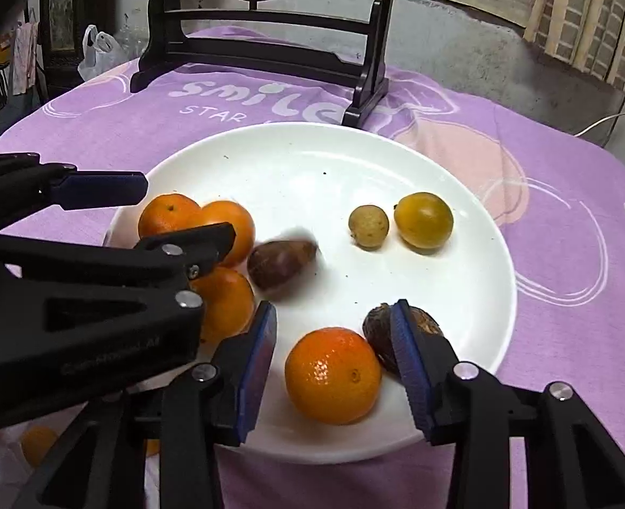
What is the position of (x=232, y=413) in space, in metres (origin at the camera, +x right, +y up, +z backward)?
(-0.019, -0.037, -0.069)

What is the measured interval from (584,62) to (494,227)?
2.289 feet

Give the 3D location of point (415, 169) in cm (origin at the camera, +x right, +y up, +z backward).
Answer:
(8.4, 6.8, -25.3)

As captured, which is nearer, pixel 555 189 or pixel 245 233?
pixel 245 233

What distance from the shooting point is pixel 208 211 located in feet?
0.564

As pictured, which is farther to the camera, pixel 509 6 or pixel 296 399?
pixel 509 6

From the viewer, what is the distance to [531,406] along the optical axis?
6.2cm

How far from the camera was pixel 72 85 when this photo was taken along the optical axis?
42.23 inches

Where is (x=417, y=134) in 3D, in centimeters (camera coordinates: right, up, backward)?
(11.1, 12.6, -32.1)

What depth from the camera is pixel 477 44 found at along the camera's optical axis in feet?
2.305

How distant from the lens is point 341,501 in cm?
12.3

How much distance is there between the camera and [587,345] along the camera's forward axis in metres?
0.165

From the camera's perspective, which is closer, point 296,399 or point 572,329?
point 296,399

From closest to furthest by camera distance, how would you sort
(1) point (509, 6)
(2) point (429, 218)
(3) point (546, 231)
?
(2) point (429, 218)
(3) point (546, 231)
(1) point (509, 6)

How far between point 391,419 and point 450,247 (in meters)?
0.133

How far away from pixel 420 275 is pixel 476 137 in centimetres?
21.1

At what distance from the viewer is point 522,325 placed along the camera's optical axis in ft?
0.595

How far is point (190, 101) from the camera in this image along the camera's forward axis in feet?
1.139

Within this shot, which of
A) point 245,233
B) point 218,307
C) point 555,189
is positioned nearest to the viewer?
point 218,307

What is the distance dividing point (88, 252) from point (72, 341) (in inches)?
1.13

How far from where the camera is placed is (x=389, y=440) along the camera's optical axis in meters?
0.116

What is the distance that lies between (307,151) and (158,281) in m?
0.214

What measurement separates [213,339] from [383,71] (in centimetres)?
37.9
